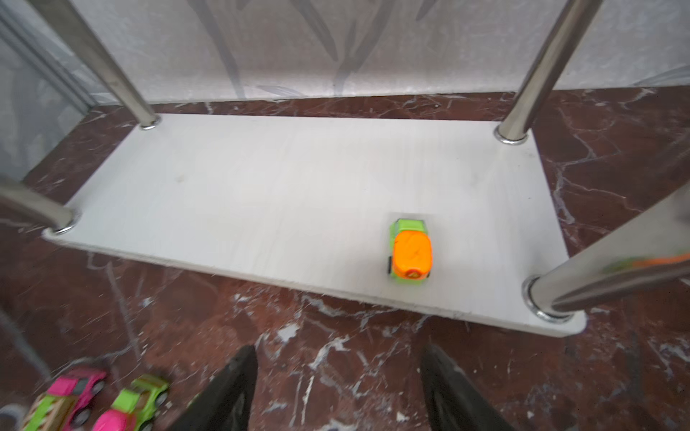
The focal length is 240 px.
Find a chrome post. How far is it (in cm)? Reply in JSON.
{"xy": [578, 12], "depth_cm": 16.5}
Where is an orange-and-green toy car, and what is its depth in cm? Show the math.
Position in the image: (410, 259)
Endpoints: (409, 282), (412, 219)
Size in the image = √((412 − 409)² + (282 − 219)²) = 63 px
Actual size ≈ 4.3 cm
Distance = focal length × actual size ÷ size in the image = 240 × 4.3 ÷ 63 = 16.4 cm
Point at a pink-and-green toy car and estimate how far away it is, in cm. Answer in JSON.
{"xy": [61, 410], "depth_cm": 20.9}
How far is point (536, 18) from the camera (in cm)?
34.2
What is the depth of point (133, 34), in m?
0.443
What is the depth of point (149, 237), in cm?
24.3
